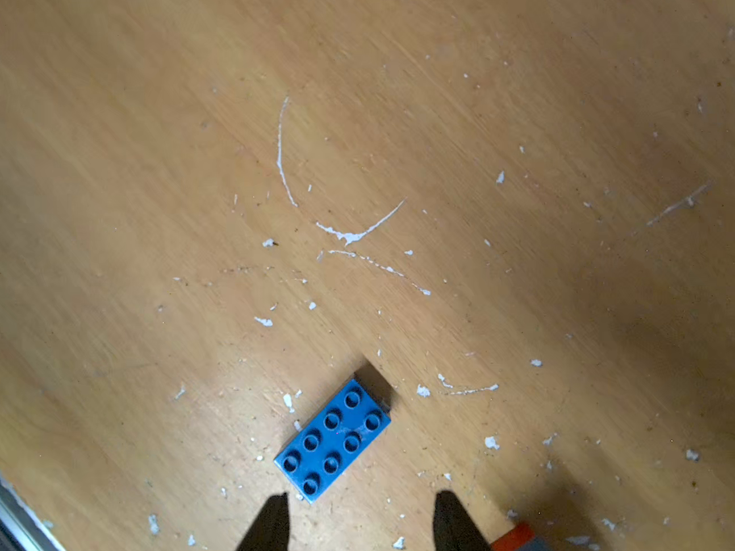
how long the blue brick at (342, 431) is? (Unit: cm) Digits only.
6.2

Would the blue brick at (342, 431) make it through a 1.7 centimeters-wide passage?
Nope.

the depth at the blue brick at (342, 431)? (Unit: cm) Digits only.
21.4

